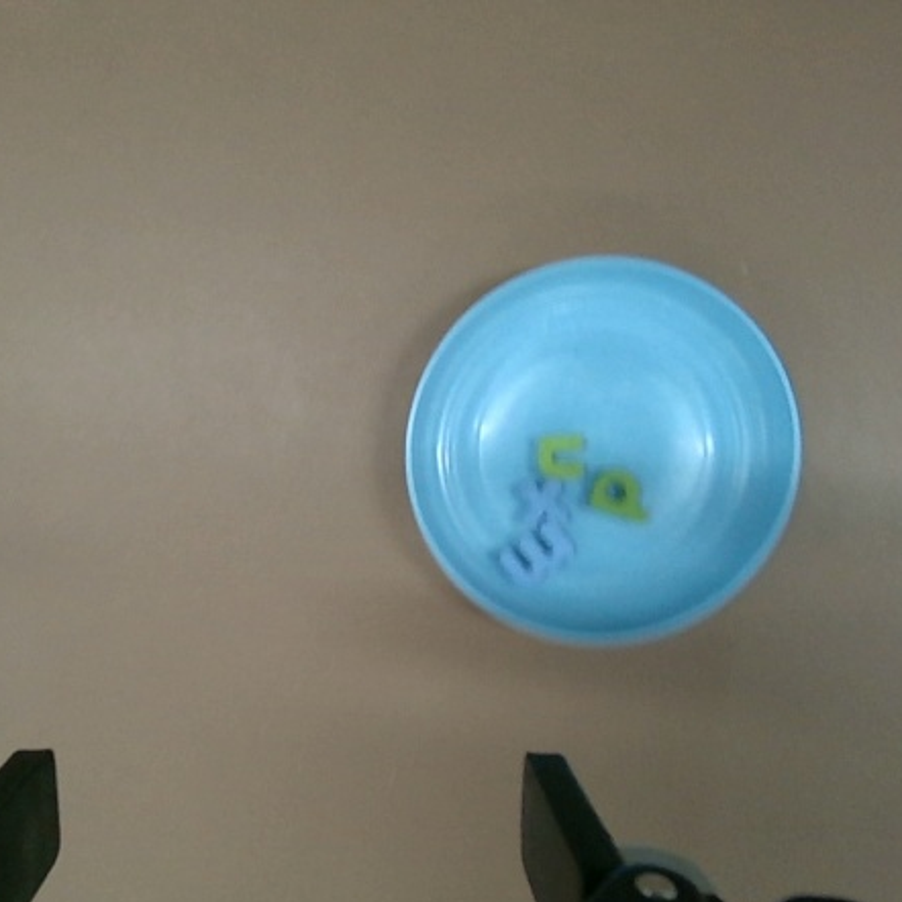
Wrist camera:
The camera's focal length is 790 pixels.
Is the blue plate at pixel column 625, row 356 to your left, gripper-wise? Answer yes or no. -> No
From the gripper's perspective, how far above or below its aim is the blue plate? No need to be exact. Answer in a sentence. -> To line the gripper up with the blue plate in its own frame, it must move 12 cm up.
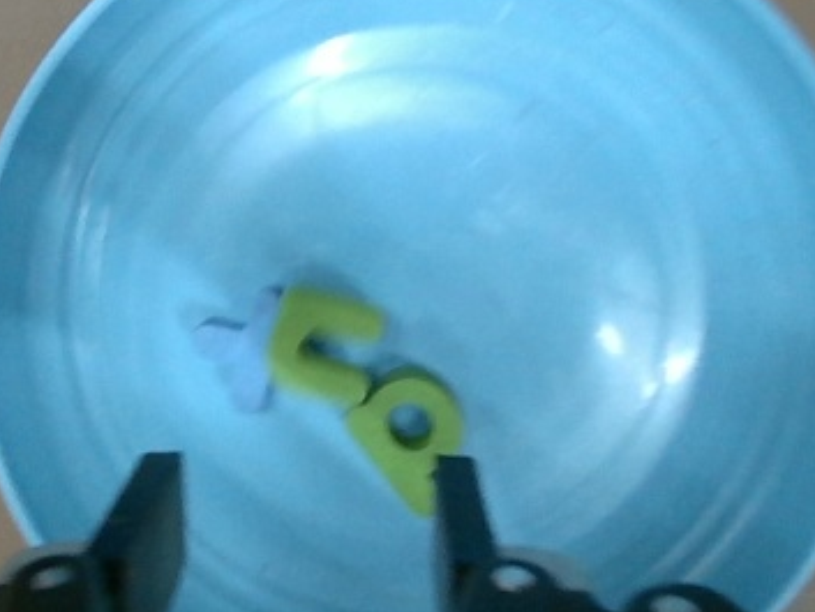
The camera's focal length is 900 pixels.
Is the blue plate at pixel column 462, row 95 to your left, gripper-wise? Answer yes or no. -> No
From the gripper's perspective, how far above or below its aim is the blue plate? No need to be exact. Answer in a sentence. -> To line the gripper up with the blue plate in its own frame, it must move 8 cm up.
